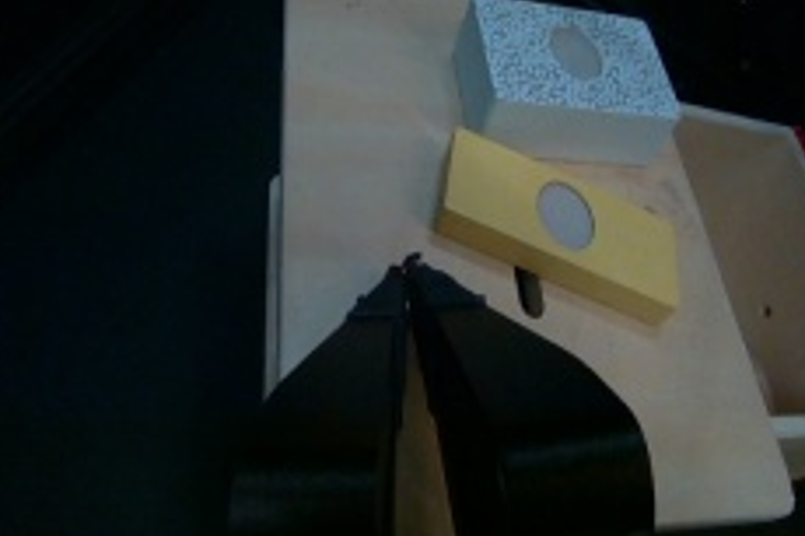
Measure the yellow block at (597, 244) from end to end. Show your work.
True size: about 7.2 cm
Edge pixels: (450, 180), (678, 279)
Apparent size = sqrt((678 - 450)^2 + (279 - 180)^2) = 249 px
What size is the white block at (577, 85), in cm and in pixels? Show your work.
True size: about 7.3 cm
Edge pixels: (456, 65), (677, 102)
Apparent size = sqrt((677 - 456)^2 + (102 - 65)^2) = 224 px
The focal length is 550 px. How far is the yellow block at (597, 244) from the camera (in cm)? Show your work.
Distance = focal length * true size / apparent size = 550 * 7.2 / 249 = 15.9 cm
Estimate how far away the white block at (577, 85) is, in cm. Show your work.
Distance = focal length * true size / apparent size = 550 * 7.3 / 224 = 17.9 cm
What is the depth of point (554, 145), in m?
0.174
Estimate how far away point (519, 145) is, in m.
0.172
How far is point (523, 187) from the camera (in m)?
0.159
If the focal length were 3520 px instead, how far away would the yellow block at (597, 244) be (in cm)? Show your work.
Distance = focal length * true size / apparent size = 3520 * 7.2 / 249 = 101.8 cm
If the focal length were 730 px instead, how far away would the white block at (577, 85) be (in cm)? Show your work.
Distance = focal length * true size / apparent size = 730 * 7.3 / 224 = 23.8 cm
